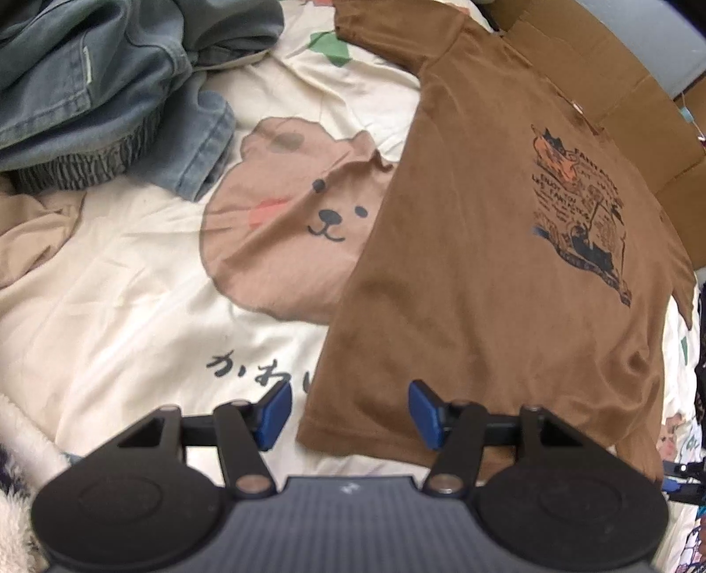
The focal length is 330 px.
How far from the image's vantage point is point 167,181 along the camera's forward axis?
0.187m

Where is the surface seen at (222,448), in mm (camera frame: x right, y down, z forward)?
(-31, 35, 69)

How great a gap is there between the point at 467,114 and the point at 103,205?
0.349 m

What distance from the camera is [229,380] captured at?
0.172 m

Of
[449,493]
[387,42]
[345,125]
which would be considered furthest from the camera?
[387,42]

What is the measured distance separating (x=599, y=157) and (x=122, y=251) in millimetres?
618

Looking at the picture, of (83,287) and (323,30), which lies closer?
(83,287)

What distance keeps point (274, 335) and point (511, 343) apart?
0.174m

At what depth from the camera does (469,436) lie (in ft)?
0.247

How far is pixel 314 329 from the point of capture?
0.635 feet

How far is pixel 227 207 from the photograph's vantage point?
0.199m

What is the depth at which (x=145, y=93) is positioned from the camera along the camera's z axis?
140 mm

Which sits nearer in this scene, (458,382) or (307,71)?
(458,382)

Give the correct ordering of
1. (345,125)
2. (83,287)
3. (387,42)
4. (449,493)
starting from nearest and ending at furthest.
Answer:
(449,493) → (83,287) → (345,125) → (387,42)

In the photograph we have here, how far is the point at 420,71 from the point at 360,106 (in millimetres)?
106

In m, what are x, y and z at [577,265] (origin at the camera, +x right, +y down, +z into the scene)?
(0.239, -0.040, 0.276)

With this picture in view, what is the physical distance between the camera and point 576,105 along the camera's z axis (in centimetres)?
42.4

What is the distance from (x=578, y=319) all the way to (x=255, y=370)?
289 millimetres

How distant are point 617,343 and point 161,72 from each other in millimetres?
467

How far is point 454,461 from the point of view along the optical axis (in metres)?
0.065

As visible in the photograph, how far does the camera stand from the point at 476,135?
286mm

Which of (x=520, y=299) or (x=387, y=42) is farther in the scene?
(x=387, y=42)

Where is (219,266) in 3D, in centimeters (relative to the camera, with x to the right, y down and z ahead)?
(-7.6, -2.2, 18.2)
